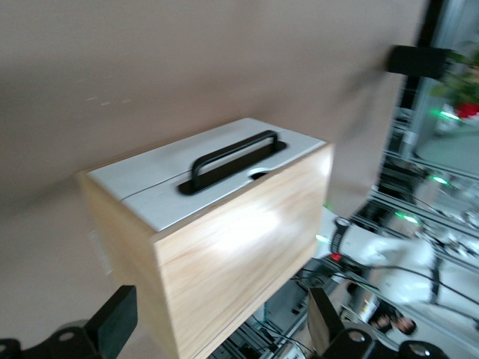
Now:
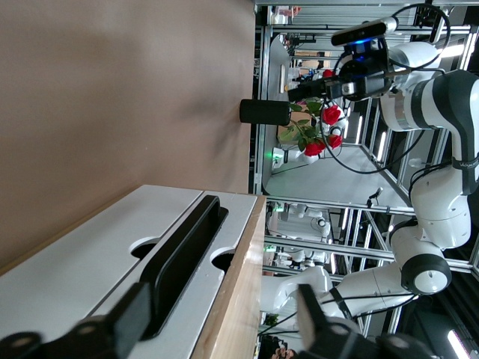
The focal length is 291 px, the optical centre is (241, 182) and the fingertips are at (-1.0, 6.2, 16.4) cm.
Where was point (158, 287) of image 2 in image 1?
[198, 174]
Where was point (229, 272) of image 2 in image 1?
[255, 181]
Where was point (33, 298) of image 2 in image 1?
[150, 164]
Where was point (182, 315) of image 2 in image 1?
[209, 192]
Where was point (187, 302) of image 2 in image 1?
[217, 188]
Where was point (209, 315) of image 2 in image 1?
[224, 197]
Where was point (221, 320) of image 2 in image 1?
[227, 201]
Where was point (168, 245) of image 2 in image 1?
[213, 153]
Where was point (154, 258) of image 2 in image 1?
[201, 157]
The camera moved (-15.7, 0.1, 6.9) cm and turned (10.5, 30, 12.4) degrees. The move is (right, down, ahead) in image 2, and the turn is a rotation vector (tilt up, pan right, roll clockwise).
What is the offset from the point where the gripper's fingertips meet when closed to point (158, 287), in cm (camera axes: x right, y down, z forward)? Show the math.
In image 1: (198, 174)
Lens distortion: small
Without the rotation = (198, 174) rotated by (-10.5, -30, -12.4) degrees = (15, 266)
Disparity in x = 15 - 158 = -143 px
Pixels from centre = 15 - 241 = -226 px
Depth = (focal length × move right - pixels from centre × move ahead) / disparity = (291 × (-15.7) - (-226) × 6.9) / (-143) = (-4568.7 - (-1559.4)) / (-143) = -3009.3 / (-143) = 21.0 cm
Right of the camera = (x - centre x) × depth / focal length = (158 - 241) × 21.0 / 291 = -6.0 cm
Down from the camera = (y - centre y) × depth / focal length = (287 - 182) × 21.0 / 291 = 7.6 cm
Offset = (right, down, depth) - fingertips = (-6.0, 7.6, 21.0) - (-1.0, 6.2, 16.4) = (-5.0, 1.4, 4.6) cm
Between the fingers? no
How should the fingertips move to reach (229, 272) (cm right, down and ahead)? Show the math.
In image 1: (255, 181)
Lens distortion: small
Without the rotation = (255, 181) rotated by (-10.5, -30, -12.4) degrees = (97, 254)
Disparity in x = 97 - 229 = -132 px
Pixels from centre = 97 - 241 = -144 px
Depth = (focal length × move right - pixels from centre × move ahead) / disparity = (291 × (-15.7) - (-144) × 6.9) / (-132) = (-4568.7 - (-993.6)) / (-132) = -3575.1 / (-132) = 27.1 cm
Right of the camera = (x - centre x) × depth / focal length = (229 - 241) × 27.1 / 291 = -1.1 cm
Down from the camera = (y - centre y) × depth / focal length = (272 - 182) × 27.1 / 291 = 8.4 cm
Offset = (right, down, depth) - fingertips = (-1.1, 8.4, 27.1) - (-1.0, 6.2, 16.4) = (-0.1, 2.2, 10.7) cm
Between the fingers? no
